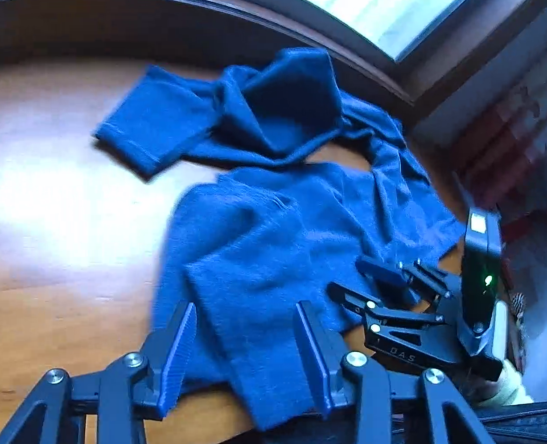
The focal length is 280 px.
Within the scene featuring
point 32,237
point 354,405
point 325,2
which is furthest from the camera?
point 325,2

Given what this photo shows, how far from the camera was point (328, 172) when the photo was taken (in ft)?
1.032

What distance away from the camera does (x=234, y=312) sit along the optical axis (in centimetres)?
17.1

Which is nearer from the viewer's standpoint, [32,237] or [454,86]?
[32,237]

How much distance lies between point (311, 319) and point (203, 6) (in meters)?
0.340

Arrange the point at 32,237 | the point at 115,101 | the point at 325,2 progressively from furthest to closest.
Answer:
the point at 325,2 → the point at 115,101 → the point at 32,237

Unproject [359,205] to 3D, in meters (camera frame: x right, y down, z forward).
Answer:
(0.111, -0.022, 0.346)

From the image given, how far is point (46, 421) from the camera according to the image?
0.037 m

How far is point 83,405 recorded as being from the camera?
53 mm

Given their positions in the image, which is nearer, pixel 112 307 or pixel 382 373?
pixel 382 373

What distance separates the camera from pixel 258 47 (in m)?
0.330

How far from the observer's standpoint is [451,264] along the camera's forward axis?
18.42 inches

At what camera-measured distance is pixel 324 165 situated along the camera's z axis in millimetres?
319

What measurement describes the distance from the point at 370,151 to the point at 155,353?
0.446 m

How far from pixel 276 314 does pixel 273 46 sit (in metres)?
0.349

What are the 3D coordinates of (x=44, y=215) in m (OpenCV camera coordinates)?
(-0.162, -0.007, 0.146)

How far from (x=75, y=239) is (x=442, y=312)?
27.5 centimetres

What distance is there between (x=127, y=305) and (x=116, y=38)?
11.78 inches

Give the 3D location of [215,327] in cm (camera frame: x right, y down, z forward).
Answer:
(-3.6, 6.7, 16.2)

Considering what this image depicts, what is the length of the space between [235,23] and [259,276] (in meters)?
0.307

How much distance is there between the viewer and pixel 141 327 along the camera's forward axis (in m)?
0.156

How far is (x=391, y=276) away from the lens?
25.4 centimetres

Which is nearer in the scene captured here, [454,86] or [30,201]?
[30,201]
